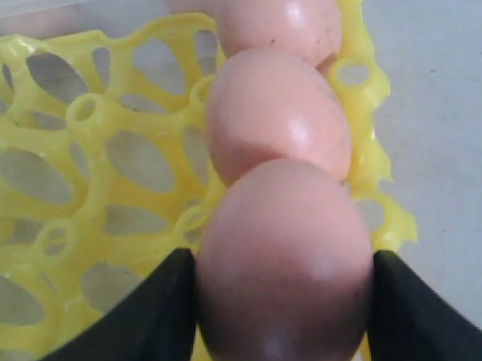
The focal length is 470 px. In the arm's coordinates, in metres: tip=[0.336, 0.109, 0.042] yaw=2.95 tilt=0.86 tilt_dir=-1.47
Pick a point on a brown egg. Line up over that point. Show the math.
Brown egg: pixel (283, 264)
Where the gripper would land: (284, 283)
Offset right in the picture ~ 0.009 m
Offset up in the picture ~ -0.002 m
Picture right, in the arm's axes = (cos(yaw), sin(yaw)) = (cos(2.95), sin(2.95)) = (-0.982, 0.190)
Picture up, in the arm's axes = (-sin(yaw), cos(yaw)) = (-0.190, -0.982)
Move = offset right * picture right + offset up * picture up = 0.009 * (-0.982, 0.190) + (-0.002) * (-0.190, -0.982) = (-0.008, 0.004) m
New position = tip + move = (0.336, 0.109) + (-0.008, 0.004) = (0.328, 0.113) m
Length of the move = sqrt((-0.008)**2 + 0.004**2) = 0.009 m
Lined up before the move (within 0.02 m)? 0.009 < 0.02, so yes
